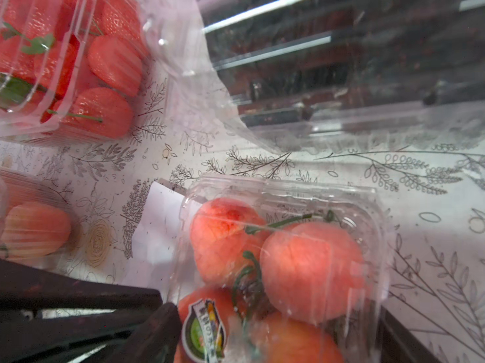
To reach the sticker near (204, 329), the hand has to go left.
